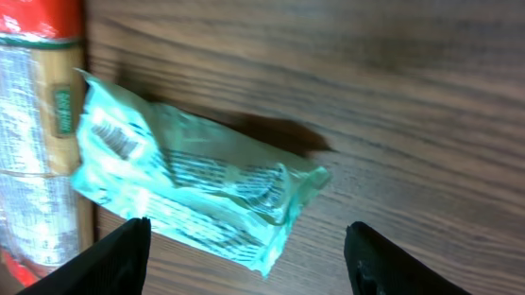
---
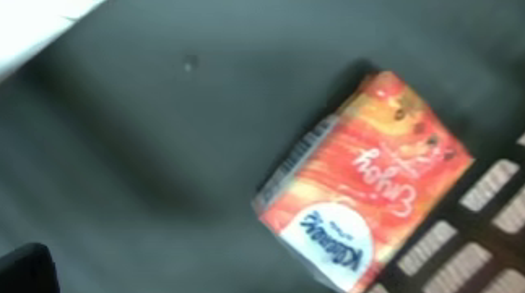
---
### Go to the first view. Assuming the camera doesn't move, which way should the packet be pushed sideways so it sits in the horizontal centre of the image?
Right.

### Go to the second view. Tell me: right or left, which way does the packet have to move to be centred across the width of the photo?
Left.

